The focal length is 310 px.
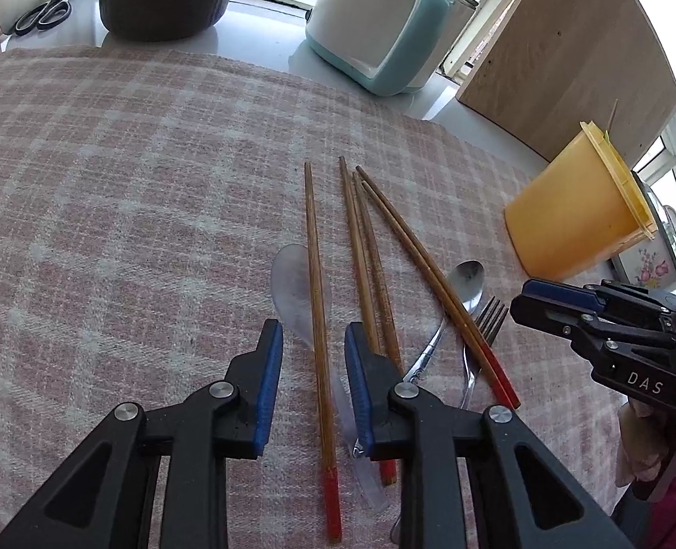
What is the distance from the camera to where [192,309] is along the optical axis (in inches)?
5.62

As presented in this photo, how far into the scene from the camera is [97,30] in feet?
0.61

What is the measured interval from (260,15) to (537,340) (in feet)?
1.64

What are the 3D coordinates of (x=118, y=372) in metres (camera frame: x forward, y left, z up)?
(0.115, 0.100, -0.048)

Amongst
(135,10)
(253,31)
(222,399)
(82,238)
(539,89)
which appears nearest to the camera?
(222,399)

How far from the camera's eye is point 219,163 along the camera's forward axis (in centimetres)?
18.2

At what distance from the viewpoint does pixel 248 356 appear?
0.309 ft

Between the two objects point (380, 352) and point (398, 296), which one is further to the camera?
point (398, 296)

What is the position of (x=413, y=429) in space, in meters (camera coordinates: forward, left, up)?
(0.069, -0.019, -0.038)

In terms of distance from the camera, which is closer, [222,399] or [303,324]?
[222,399]

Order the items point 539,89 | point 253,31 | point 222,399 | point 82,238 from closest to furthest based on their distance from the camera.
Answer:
point 222,399
point 82,238
point 253,31
point 539,89

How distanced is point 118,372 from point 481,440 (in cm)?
14.6

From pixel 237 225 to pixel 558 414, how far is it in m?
0.32

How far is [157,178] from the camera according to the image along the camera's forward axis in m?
0.16

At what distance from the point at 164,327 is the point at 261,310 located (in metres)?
0.05

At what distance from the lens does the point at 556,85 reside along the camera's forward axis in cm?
35.6

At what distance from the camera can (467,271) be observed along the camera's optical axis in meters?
0.22

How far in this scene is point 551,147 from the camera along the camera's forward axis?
1.524 ft

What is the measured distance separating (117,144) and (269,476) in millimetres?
216

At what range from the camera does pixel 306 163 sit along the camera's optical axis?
0.21m

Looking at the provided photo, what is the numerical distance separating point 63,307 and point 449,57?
0.60 metres

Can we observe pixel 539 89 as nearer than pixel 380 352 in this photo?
No

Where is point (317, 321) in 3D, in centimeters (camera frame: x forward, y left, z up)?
(16.4, 1.1, -2.5)
